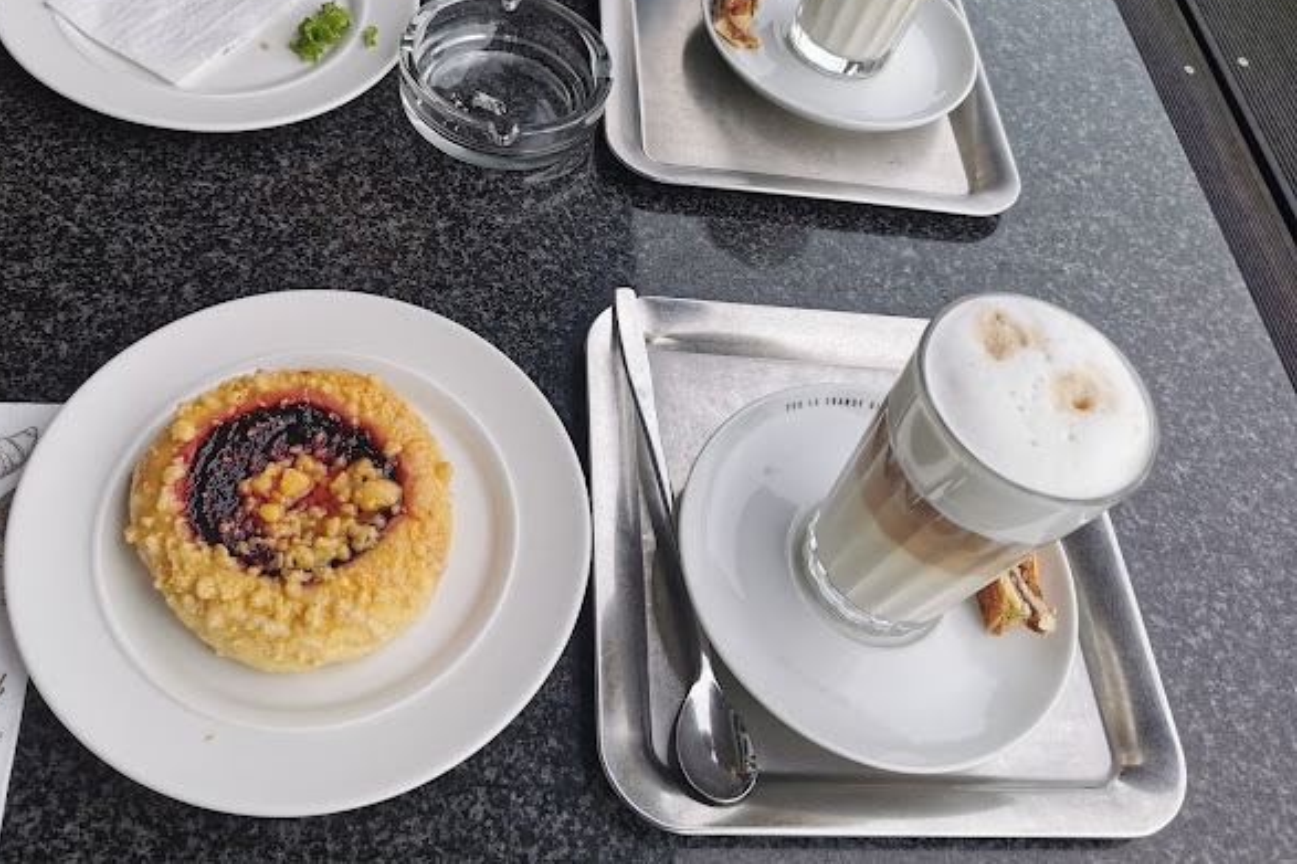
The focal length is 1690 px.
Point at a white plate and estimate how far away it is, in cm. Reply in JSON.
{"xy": [319, 708], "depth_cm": 56.1}
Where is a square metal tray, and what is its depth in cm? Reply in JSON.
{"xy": [798, 776], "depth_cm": 58.6}
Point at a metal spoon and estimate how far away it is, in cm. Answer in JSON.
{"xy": [705, 703], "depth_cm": 58.7}
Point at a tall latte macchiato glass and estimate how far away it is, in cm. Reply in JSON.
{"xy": [973, 462], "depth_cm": 53.4}
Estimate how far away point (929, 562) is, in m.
0.580
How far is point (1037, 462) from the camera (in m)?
0.532
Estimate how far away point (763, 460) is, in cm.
64.7
